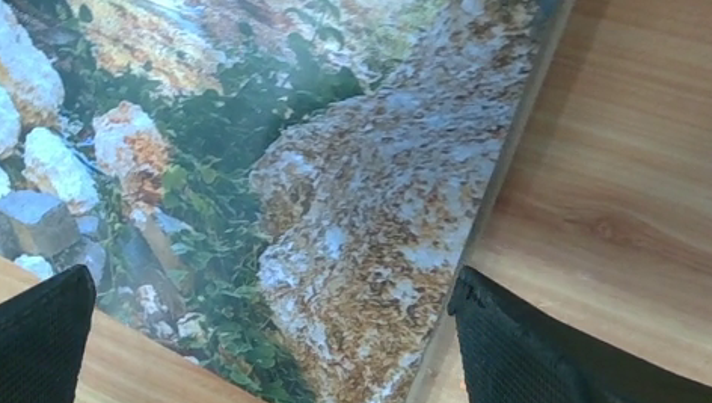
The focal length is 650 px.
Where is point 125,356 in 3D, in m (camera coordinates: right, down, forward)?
(-0.091, 0.061, 0.249)

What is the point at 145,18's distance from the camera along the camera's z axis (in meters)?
0.165

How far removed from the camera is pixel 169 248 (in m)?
0.200

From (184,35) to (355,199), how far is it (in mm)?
61

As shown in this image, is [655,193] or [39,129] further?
[39,129]

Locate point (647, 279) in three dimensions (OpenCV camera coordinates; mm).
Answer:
(65, 18, 152)

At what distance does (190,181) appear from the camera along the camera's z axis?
185 millimetres

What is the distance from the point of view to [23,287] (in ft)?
0.842

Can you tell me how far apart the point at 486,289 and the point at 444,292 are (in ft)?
0.129

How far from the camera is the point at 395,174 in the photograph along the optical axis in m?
0.157

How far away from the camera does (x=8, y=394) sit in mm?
101

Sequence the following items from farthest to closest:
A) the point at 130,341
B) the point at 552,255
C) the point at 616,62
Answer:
the point at 130,341 > the point at 552,255 > the point at 616,62

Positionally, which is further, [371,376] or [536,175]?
[371,376]

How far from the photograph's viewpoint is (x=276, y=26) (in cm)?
15.1

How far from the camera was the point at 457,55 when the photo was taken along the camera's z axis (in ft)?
0.456

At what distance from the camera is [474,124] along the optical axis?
0.144 m

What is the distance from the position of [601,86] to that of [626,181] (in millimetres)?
22

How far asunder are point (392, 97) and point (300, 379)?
9.9cm

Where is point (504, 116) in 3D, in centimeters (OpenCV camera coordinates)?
(3.1, -1.8, 14.0)

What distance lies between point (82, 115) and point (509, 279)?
5.16 inches

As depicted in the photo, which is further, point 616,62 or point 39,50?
point 39,50

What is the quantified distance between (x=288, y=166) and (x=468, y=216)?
0.156 ft

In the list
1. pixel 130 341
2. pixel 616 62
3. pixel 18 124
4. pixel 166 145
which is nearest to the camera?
pixel 616 62
